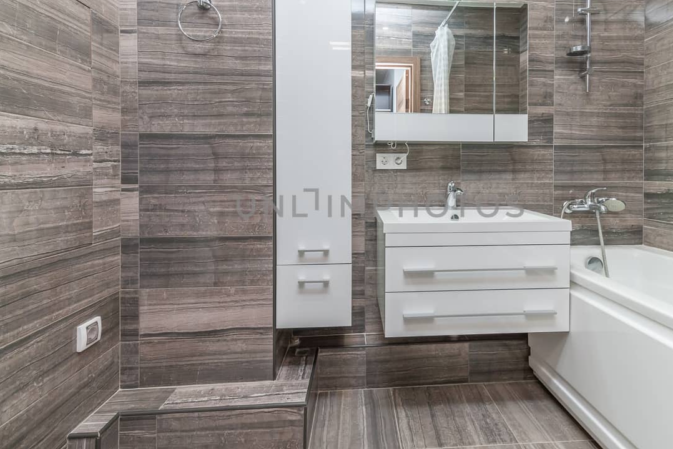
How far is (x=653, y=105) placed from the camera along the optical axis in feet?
6.34

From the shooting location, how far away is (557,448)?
1.53m

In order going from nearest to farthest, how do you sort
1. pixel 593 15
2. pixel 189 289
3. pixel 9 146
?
pixel 9 146 → pixel 189 289 → pixel 593 15

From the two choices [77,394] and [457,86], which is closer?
[77,394]

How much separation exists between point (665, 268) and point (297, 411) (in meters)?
1.81

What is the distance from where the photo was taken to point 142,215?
1.64 meters

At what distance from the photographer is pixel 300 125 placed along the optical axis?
1650 millimetres

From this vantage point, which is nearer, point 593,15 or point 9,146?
point 9,146

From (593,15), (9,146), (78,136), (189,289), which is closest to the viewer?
(9,146)

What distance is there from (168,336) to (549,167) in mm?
1966

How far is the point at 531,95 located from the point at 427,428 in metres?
1.69

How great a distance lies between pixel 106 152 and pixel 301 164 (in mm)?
698

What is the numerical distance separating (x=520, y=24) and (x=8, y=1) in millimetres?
2029

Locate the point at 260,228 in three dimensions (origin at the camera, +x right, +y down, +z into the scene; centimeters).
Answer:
(-29, 1, 164)

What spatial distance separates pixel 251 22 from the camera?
1.57 m

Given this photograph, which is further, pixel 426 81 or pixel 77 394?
pixel 426 81

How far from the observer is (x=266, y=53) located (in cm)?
158

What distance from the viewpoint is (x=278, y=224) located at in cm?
168

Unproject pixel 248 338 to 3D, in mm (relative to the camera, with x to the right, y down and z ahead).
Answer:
(-336, 446, 1684)

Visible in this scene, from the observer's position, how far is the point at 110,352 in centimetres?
162

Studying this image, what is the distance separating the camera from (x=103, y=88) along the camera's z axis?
1.52 meters

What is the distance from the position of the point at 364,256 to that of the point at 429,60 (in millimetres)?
1028

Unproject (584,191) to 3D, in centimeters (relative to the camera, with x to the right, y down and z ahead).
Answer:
(134, -18, 204)
